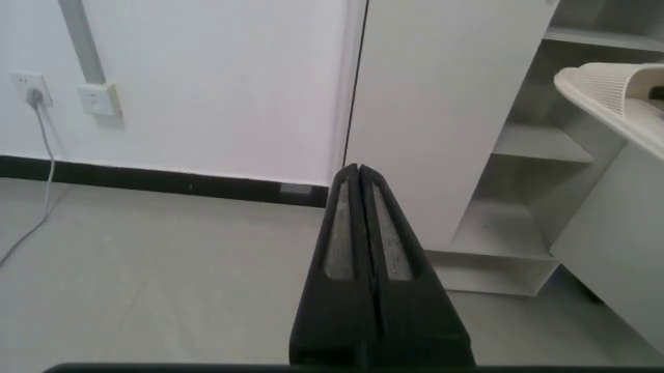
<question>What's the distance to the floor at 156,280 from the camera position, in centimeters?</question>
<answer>77.6 cm</answer>
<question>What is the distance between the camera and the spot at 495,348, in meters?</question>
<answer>0.752 m</answer>
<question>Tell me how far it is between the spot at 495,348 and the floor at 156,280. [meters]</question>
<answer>0.790 m</answer>
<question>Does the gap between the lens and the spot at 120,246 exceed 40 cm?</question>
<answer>yes</answer>
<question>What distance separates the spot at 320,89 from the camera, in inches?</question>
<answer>32.4 in</answer>
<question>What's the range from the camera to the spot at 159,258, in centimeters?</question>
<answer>81.9 cm</answer>
